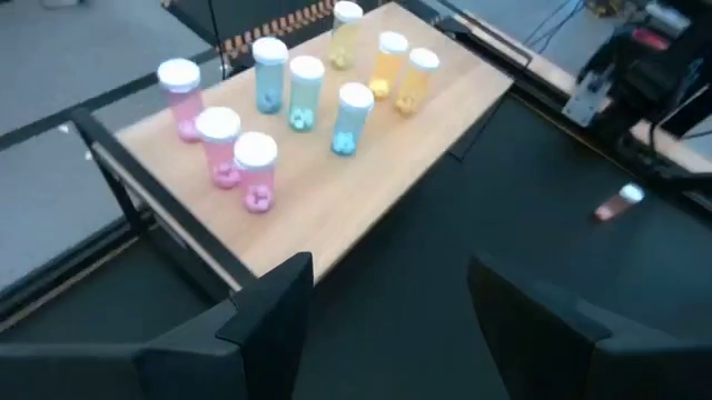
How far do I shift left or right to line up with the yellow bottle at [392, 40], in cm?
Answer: Right by 1.9 centimeters.
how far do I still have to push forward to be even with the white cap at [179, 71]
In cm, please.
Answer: 16.5 centimeters.
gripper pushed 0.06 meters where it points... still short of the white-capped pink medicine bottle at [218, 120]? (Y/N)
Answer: Y.
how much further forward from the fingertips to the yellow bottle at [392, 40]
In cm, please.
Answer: 26.2 centimeters.
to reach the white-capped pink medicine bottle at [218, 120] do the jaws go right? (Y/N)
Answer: N.
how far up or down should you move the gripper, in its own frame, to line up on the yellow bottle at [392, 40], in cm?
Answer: Up by 8.3 centimeters.
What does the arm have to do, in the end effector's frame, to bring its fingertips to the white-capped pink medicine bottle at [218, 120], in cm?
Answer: Left by 10.2 centimeters / up by 2.6 centimeters / forward by 14.1 centimeters.
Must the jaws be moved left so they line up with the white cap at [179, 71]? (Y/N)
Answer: Y.
